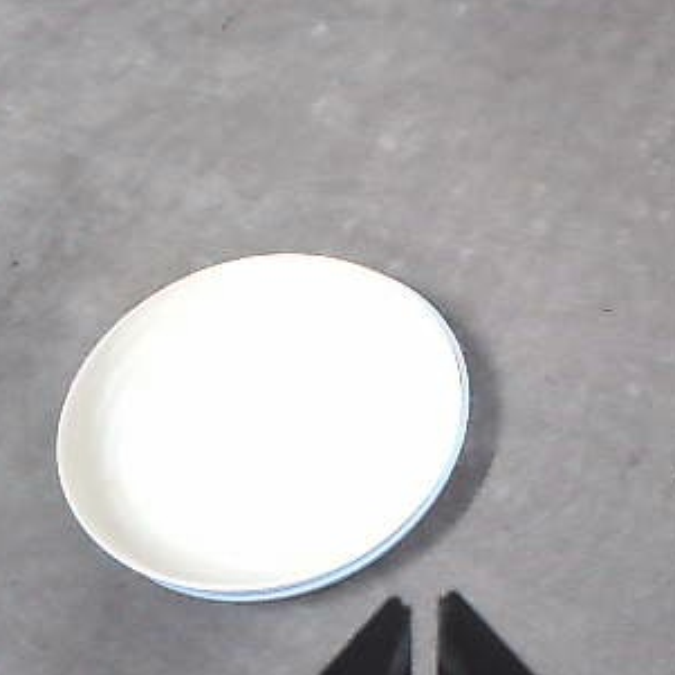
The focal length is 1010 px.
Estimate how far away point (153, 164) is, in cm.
66.3
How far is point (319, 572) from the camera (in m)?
0.457
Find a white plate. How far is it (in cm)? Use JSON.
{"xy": [263, 422], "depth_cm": 52.1}
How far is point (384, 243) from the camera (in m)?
0.590
